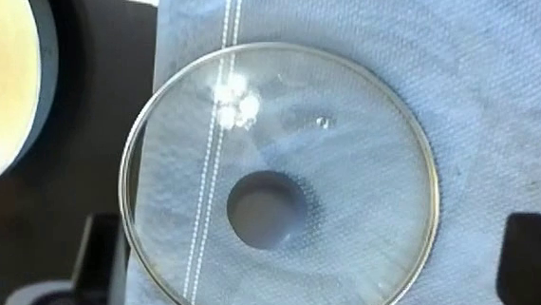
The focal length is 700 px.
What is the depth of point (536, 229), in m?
0.148
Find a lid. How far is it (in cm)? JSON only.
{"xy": [282, 159], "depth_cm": 57.4}
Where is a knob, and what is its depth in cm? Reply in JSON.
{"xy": [265, 212], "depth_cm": 53.3}
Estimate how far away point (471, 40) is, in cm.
52.6
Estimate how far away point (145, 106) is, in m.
0.589
